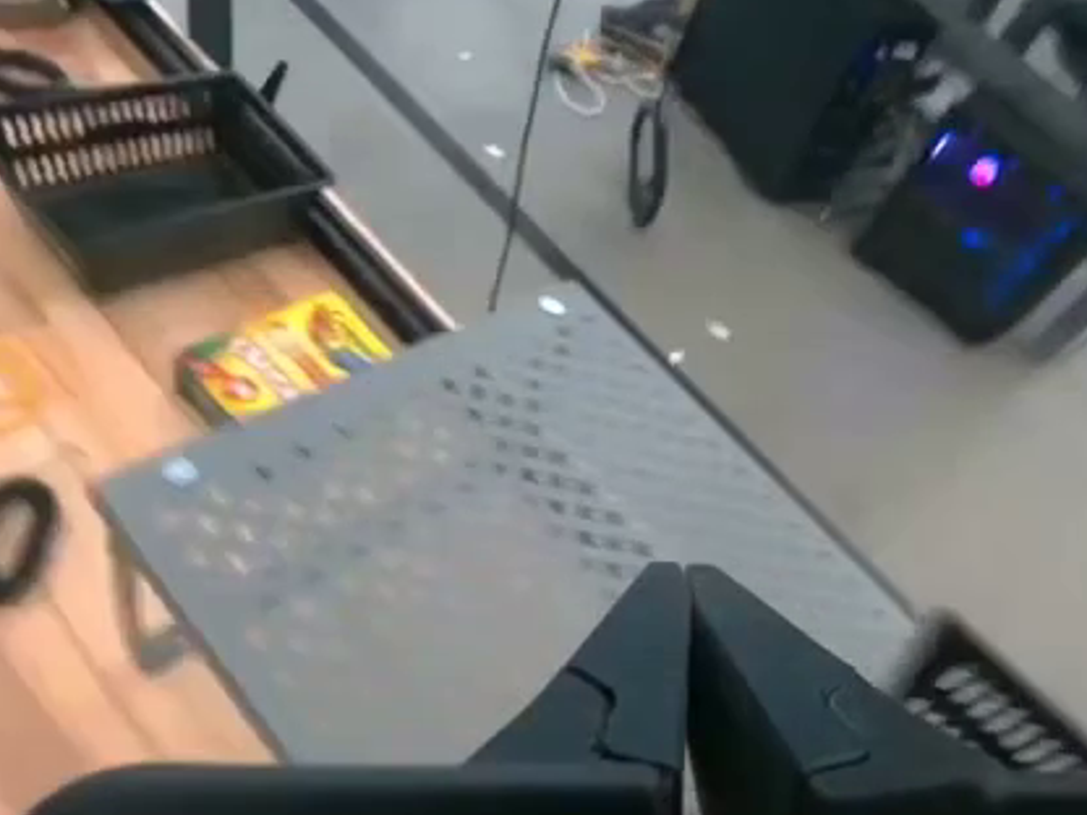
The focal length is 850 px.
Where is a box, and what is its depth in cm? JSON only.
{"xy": [312, 343], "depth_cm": 45.2}
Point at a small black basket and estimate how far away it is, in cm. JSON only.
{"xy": [160, 173], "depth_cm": 51.8}
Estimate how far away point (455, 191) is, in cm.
192.1
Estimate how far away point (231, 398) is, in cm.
41.3
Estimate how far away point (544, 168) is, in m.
2.090
